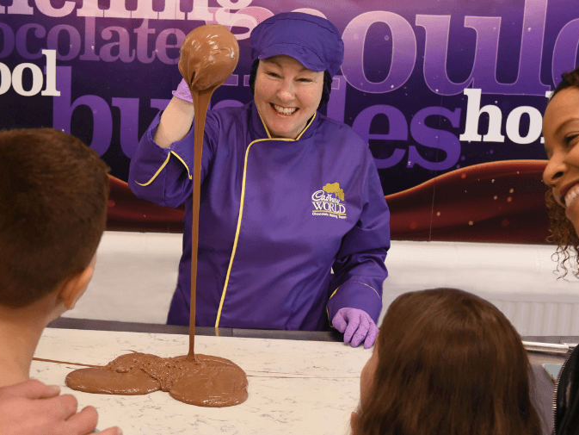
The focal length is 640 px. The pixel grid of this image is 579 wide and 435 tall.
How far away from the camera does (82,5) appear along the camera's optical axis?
9.59 feet

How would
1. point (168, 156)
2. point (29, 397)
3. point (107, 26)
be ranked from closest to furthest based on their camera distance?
point (29, 397)
point (168, 156)
point (107, 26)

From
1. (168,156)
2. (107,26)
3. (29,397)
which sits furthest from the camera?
(107,26)

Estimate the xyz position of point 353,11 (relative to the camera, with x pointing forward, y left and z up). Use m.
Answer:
(2.97, -0.29, 0.95)

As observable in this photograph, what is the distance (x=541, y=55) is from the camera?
9.92ft

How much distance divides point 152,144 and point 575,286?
248 cm

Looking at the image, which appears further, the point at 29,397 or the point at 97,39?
the point at 97,39

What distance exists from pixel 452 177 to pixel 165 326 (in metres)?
1.94

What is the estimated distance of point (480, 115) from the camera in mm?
3090

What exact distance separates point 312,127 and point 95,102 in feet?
4.55

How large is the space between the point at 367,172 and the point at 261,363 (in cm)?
80

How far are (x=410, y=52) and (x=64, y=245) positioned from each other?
2474mm

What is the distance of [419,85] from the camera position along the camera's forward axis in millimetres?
3049

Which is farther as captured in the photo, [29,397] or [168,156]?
[168,156]

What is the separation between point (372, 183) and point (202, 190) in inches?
21.3

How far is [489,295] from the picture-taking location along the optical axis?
3.22 metres

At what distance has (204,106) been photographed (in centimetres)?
149

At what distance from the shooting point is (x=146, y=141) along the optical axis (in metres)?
1.73

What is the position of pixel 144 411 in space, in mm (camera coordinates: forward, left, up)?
(1245, 284, -377)

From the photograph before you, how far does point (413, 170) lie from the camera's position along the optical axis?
3135 mm

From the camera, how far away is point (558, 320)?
129 inches

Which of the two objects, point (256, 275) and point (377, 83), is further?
point (377, 83)

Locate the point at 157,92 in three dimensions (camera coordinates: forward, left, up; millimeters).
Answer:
(2994, 621, 585)
